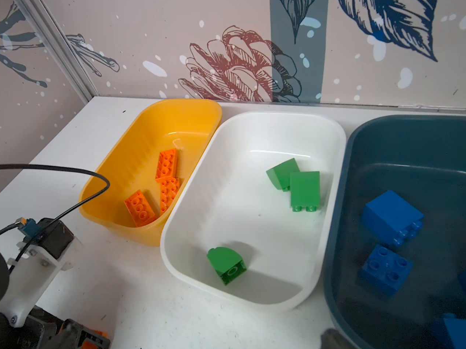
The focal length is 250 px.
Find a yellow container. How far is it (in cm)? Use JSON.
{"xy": [179, 124], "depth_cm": 46.3}
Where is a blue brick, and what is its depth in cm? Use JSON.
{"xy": [390, 217], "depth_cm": 24.5}
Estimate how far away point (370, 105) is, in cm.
41.0
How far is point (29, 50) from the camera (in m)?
0.60
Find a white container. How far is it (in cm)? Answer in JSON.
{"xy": [232, 211], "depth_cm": 34.2}
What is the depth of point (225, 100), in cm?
54.5
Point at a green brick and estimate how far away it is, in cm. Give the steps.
Position in the image: (305, 179)
Opposite edges: (304, 171), (305, 209)
Size in the image = √((305 - 304)² + (209 - 171)²) = 38 px
Actual size ≈ 4.2 cm
Depth = focal length × actual size / size in the image = 250 × 4.2 / 38 = 27.6 cm
